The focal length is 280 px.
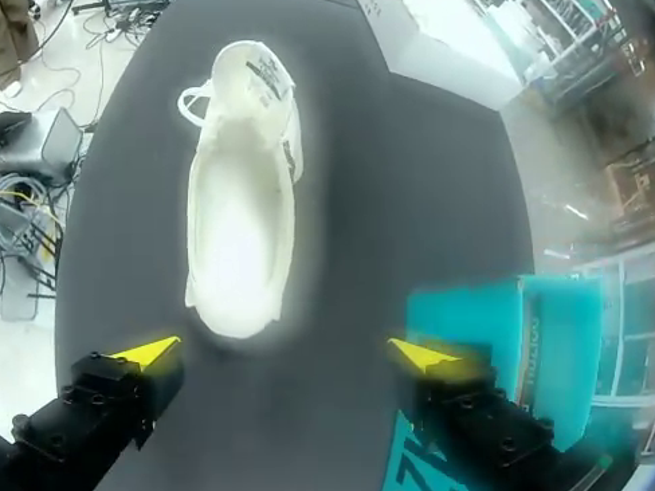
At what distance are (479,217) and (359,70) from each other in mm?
292

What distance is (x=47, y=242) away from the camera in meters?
0.631

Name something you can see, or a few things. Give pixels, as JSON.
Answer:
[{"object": "shoe", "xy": [240, 217]}, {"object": "teal shoebox", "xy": [538, 333]}]

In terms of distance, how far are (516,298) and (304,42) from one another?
1.436ft

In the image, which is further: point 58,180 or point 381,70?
point 58,180

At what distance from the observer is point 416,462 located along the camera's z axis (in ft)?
0.751

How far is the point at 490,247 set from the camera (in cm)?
38.9

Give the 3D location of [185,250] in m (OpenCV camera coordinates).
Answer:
(-0.138, 0.005, 0.253)

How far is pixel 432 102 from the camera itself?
0.419 meters

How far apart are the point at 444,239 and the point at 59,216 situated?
3.784 ft

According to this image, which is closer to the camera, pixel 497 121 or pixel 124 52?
pixel 497 121

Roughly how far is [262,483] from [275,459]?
1.53 inches

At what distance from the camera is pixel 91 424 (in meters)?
0.040

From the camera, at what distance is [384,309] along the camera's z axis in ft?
1.015

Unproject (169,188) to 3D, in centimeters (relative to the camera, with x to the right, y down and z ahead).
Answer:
(-16.3, -6.0, 25.9)

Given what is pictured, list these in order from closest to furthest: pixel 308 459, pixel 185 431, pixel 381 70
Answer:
pixel 185 431
pixel 308 459
pixel 381 70

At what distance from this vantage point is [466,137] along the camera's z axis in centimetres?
42.6

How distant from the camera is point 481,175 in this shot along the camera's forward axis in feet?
1.367
